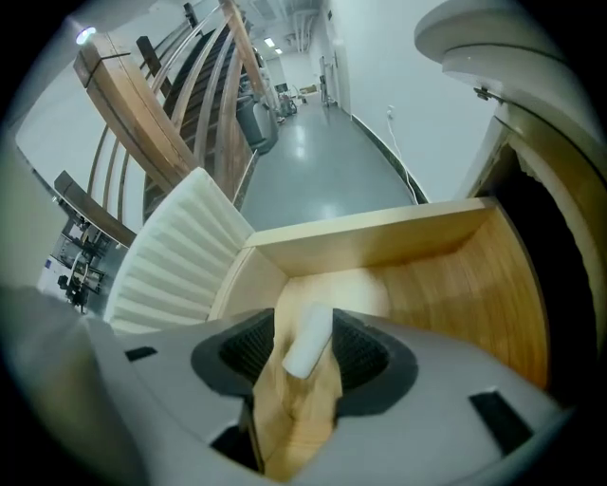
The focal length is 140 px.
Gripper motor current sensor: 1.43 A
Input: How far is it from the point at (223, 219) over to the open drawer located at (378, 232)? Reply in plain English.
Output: Somewhere around 13cm.
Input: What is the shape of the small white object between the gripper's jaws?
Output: Roughly cylindrical
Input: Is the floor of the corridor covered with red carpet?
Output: No, it is not.
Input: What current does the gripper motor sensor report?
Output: The gripper motor sensor reports a current of 1.43 A.
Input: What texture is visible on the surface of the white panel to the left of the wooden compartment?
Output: The white panel has a series of parallel raised ridges.
